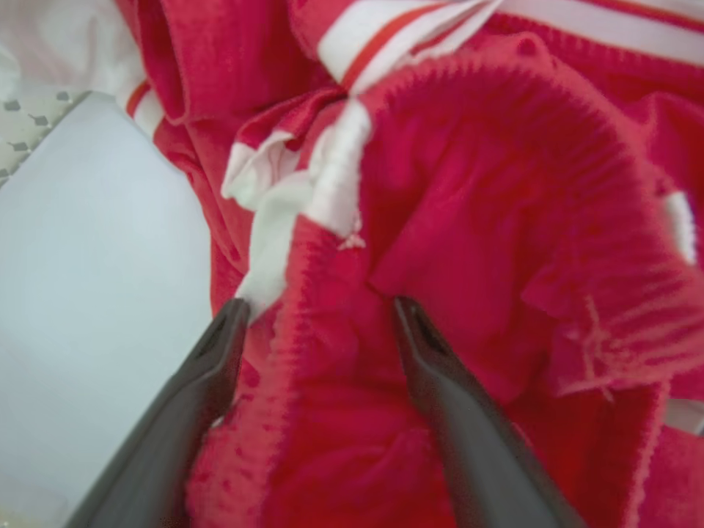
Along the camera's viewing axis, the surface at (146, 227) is 0.14 m out.
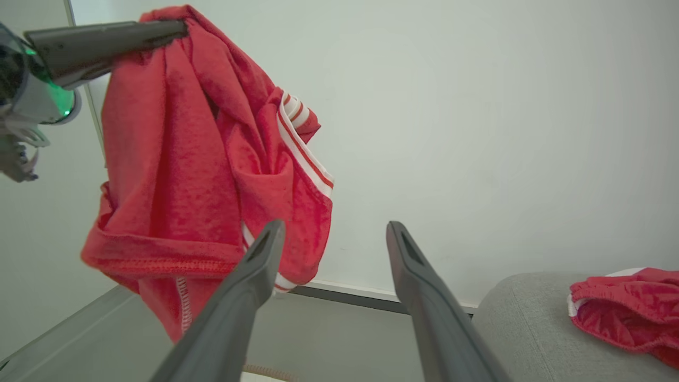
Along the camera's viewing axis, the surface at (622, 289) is 0.26 m out.
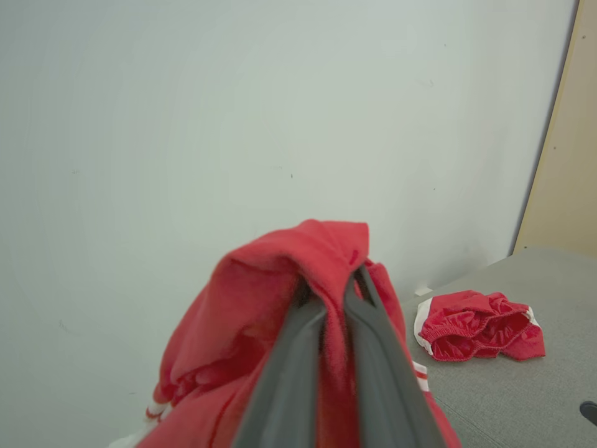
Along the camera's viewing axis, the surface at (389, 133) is 0.79 m out.
